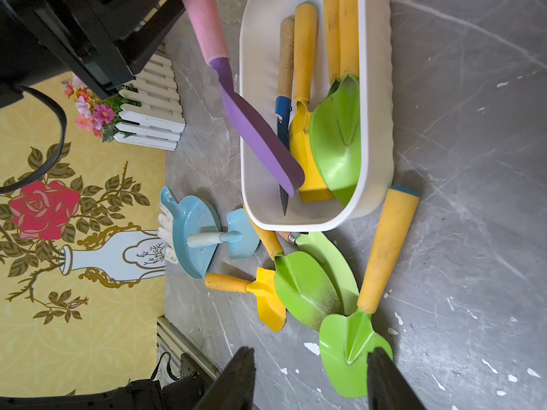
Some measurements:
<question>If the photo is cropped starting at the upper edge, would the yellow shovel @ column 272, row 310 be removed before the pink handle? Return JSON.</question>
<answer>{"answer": "no"}</answer>
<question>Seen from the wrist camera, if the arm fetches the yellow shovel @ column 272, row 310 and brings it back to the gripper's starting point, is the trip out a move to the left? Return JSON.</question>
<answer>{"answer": "yes"}</answer>
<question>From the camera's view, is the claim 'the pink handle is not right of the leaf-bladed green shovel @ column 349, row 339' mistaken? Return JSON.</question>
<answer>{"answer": "no"}</answer>
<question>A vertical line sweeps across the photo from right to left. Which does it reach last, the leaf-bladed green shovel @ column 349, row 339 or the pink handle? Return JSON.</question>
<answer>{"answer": "the pink handle"}</answer>
